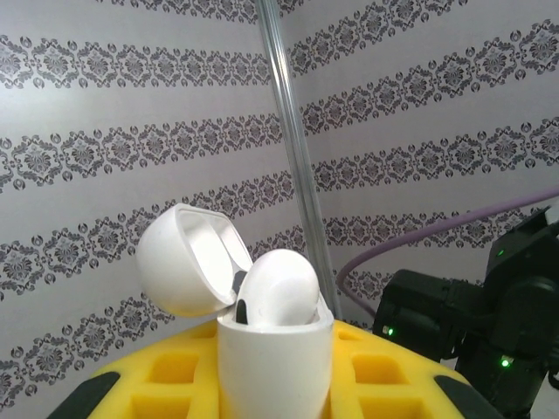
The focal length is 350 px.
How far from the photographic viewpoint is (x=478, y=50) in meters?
0.534

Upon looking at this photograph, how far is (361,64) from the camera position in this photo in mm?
671

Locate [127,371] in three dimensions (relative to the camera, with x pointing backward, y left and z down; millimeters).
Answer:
(-62, 26, 29)

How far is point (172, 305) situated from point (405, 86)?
0.664m

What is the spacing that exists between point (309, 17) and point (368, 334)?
2.565 feet

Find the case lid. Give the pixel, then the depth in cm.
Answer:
[188, 257], 6.0 cm

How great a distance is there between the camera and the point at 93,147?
52.5 centimetres

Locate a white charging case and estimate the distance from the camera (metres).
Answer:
(275, 358), 0.053 metres

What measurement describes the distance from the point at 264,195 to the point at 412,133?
0.327 meters

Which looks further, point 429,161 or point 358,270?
point 358,270

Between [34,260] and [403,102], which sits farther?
[403,102]

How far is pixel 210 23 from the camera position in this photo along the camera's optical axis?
2.264 feet

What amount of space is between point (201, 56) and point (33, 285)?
491 millimetres

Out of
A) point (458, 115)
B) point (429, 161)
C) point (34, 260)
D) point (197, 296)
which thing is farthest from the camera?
point (429, 161)

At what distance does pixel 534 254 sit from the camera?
21.5cm

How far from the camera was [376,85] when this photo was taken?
2.171 ft

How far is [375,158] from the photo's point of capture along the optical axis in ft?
2.307

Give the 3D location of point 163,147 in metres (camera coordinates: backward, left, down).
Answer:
(-0.607, 0.194, -0.114)

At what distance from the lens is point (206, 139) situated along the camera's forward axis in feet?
2.193
